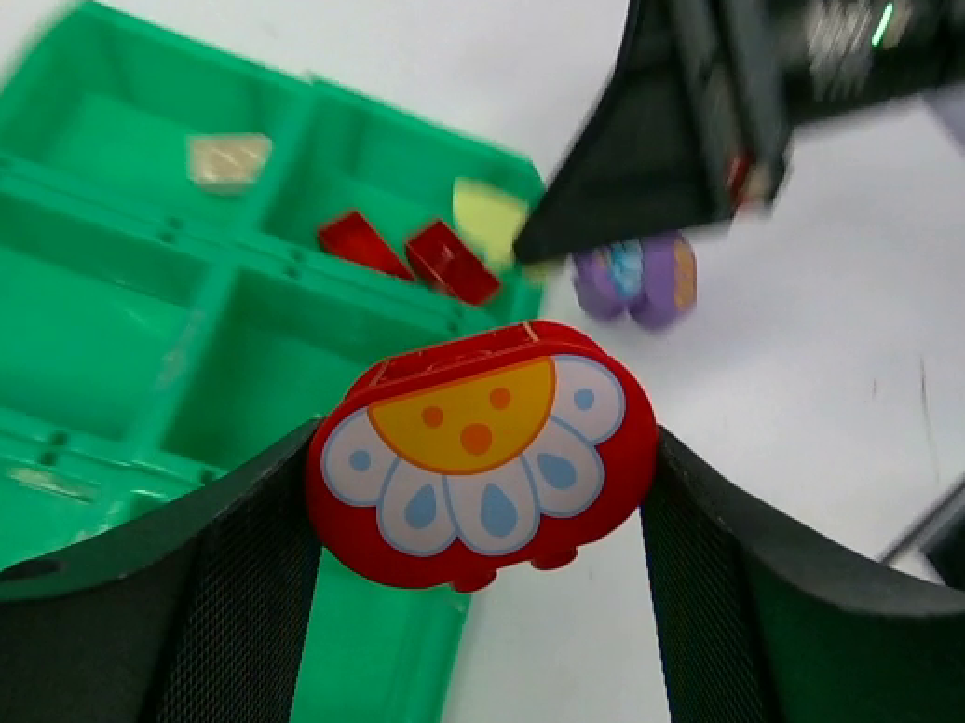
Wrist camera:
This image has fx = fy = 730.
Stitching this image onto the right end of a panorama, would the green tray located at [131, 327] sit nearer the stitch line than the far edge?
=> Yes.
If the two vertical halves of the frame changed places, would the part of the green tray located at [131, 327] be found to the right of the centre line?
=> Yes.
